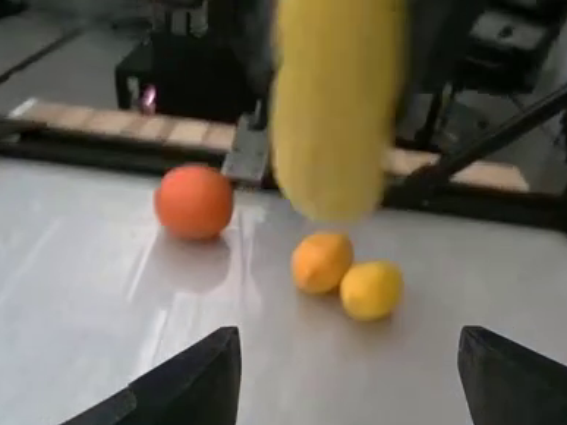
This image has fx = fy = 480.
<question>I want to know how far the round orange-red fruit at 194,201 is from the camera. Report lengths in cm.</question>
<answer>The camera is 44.8 cm from the round orange-red fruit at 194,201.</answer>
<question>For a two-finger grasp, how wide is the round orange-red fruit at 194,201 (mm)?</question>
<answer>About 75 mm across.</answer>
